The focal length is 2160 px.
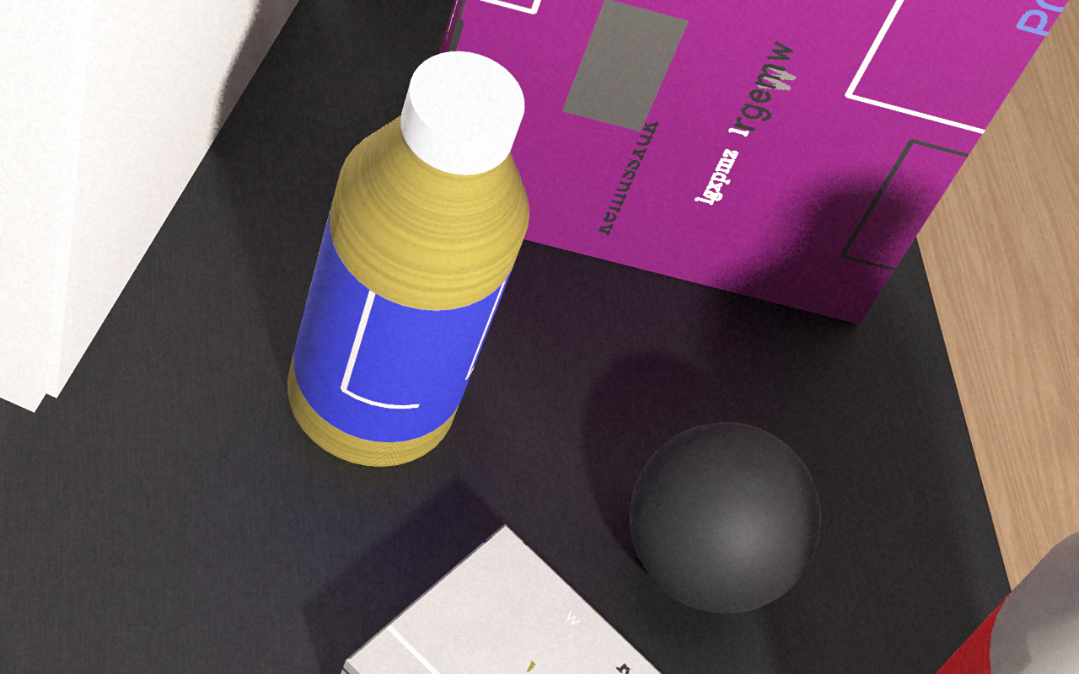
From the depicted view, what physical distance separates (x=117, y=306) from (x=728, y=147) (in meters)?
0.195

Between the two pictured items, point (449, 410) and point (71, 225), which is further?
point (449, 410)

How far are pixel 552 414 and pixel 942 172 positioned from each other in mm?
143

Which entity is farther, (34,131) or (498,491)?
(498,491)

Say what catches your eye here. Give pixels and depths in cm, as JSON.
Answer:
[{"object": "ball", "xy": [725, 517], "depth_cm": 61.4}]

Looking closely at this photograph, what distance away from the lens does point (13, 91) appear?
1.714 feet

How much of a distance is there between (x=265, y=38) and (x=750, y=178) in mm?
171

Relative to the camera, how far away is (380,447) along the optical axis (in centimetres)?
64.7

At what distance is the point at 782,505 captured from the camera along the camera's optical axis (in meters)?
0.618

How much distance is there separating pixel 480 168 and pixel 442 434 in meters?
0.131

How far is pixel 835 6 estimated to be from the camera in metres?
0.608

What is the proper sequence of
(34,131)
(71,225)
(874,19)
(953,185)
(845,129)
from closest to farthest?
1. (34,131)
2. (71,225)
3. (874,19)
4. (845,129)
5. (953,185)

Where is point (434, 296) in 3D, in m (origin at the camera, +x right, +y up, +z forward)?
(-0.028, 0.011, 0.580)

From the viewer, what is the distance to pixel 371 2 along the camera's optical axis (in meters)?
0.757

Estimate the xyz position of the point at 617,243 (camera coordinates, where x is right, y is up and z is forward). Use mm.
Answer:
(26, 31, 711)

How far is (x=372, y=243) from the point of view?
1.877ft

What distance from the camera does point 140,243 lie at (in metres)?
0.666

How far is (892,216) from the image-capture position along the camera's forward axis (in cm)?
68.0
